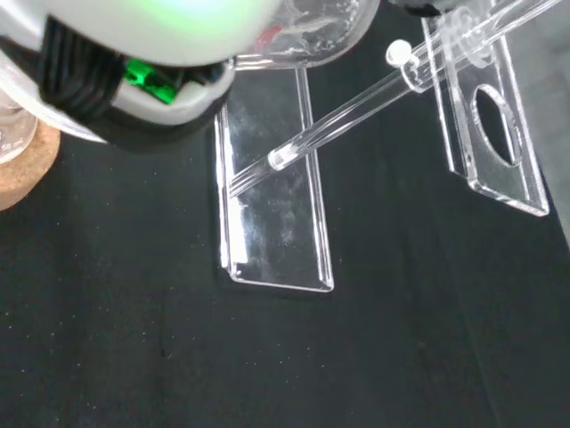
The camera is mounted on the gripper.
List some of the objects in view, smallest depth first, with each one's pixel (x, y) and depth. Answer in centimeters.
1. clear acrylic stand: [465, 53], 28.0 cm
2. clear glass tube: [507, 16], 28.0 cm
3. clear acrylic stand: [274, 233], 39.1 cm

